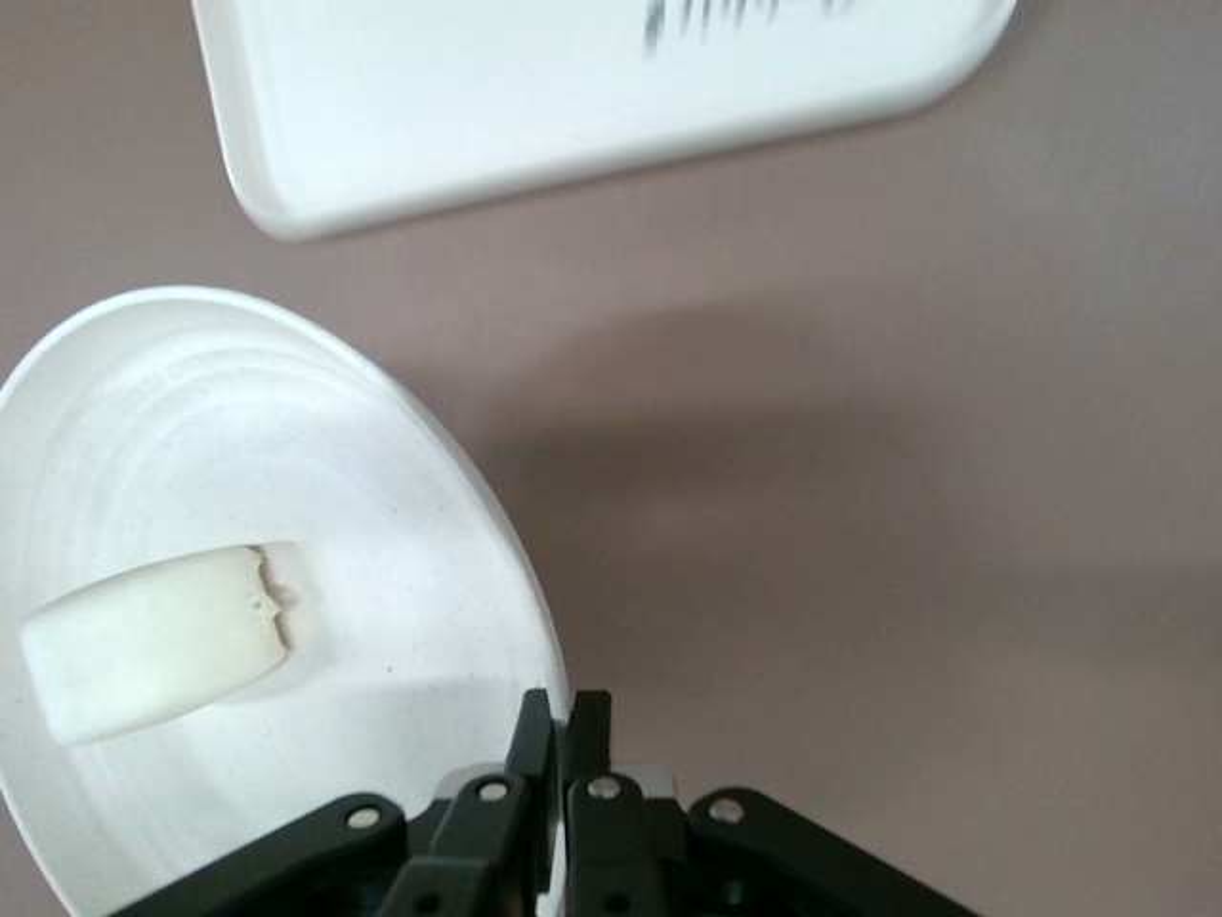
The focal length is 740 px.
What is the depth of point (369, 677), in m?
0.19
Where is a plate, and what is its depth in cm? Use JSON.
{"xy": [287, 476], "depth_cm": 18.1}
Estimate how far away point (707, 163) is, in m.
0.26
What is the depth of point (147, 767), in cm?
20.9
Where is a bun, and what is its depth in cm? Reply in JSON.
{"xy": [159, 644], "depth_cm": 17.7}
